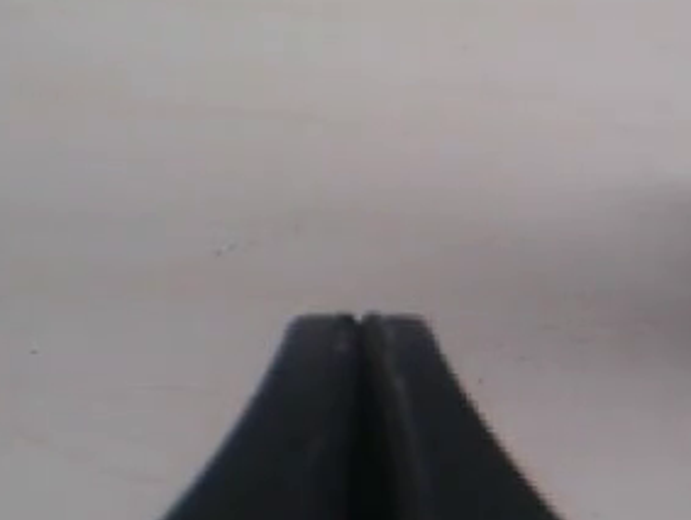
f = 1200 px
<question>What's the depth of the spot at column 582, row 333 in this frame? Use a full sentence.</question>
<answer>The distance from the camera to the spot at column 582, row 333 is 37.1 centimetres.</answer>
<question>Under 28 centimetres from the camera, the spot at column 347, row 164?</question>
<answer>No.</answer>
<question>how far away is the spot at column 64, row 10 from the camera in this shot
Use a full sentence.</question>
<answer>The distance from the camera to the spot at column 64, row 10 is 47.2 centimetres.</answer>
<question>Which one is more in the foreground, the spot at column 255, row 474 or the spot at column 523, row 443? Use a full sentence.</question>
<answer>Between the spot at column 255, row 474 and the spot at column 523, row 443, the lens is nearest to the spot at column 255, row 474.</answer>
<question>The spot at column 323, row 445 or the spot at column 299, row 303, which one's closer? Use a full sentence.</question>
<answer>Of the spot at column 323, row 445 and the spot at column 299, row 303, the one nearer the lens is the spot at column 323, row 445.</answer>
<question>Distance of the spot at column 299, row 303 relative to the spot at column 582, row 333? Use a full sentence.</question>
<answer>A string stretched from the spot at column 582, row 333 to the spot at column 299, row 303 would measure 8.6 centimetres.</answer>
